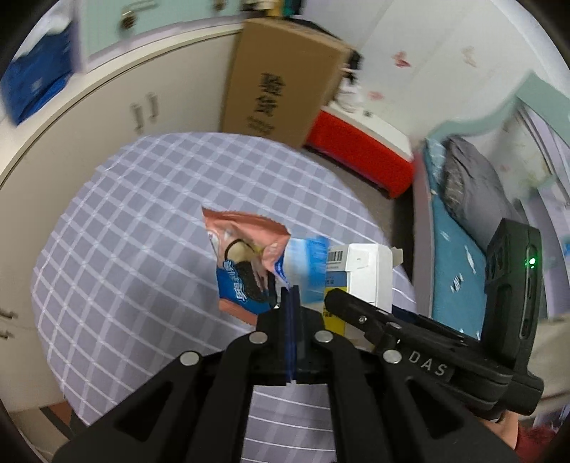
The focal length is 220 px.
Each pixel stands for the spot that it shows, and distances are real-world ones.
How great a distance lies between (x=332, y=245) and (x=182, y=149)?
0.971 feet

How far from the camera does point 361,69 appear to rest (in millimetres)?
1103

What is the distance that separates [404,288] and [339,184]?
223mm

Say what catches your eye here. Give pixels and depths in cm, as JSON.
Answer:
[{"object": "red bench", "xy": [359, 152], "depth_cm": 131.4}, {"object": "teal cover", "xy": [459, 270], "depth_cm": 86.7}, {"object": "tall cardboard box", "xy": [278, 96], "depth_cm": 84.1}, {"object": "grey checked cloth", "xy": [125, 249], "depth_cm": 23.0}]

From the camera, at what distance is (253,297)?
4.98 inches

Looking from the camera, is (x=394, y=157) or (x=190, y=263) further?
(x=394, y=157)

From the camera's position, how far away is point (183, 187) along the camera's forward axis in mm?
293

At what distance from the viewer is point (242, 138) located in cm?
36.9

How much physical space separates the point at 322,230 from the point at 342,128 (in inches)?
45.04

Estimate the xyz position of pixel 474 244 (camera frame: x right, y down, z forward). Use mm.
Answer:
(1219, 42, 1038)

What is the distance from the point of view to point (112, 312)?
0.193 metres

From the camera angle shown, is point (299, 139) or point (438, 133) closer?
point (299, 139)

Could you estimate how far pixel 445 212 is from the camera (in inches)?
40.26

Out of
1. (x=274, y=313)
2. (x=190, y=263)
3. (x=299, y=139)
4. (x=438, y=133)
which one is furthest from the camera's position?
(x=438, y=133)

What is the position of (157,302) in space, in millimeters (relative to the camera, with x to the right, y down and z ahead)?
(-155, 77, 221)

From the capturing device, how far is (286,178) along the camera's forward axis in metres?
0.357

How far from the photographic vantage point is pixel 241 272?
0.124m

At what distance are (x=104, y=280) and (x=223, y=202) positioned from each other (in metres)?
0.202
